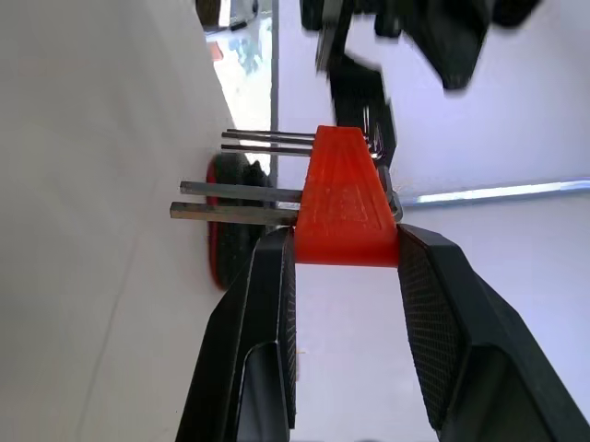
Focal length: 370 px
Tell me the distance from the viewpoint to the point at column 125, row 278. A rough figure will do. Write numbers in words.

two hundred ninety-two millimetres

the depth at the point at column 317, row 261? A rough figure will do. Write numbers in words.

ninety-nine millimetres

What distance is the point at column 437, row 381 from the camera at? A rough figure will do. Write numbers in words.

sixty-seven millimetres

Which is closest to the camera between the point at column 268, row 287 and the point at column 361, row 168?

the point at column 268, row 287

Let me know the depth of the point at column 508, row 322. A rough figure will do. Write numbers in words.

sixty-one millimetres

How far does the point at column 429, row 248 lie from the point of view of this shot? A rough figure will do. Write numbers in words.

seventy-seven millimetres

